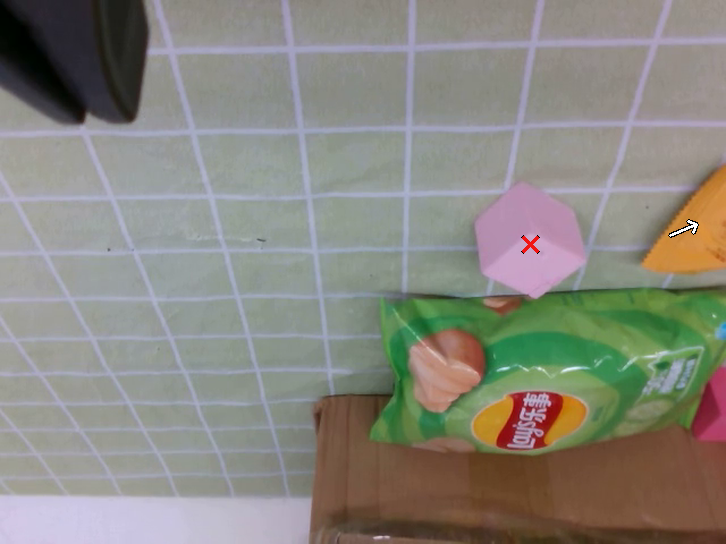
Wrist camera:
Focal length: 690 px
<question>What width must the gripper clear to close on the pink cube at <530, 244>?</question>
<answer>~5.5 cm</answer>
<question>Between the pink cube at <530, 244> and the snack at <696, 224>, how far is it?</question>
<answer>~8.5 cm</answer>
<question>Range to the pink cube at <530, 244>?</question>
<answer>~31.7 cm</answer>
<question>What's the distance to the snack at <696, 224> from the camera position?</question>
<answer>~33.3 cm</answer>
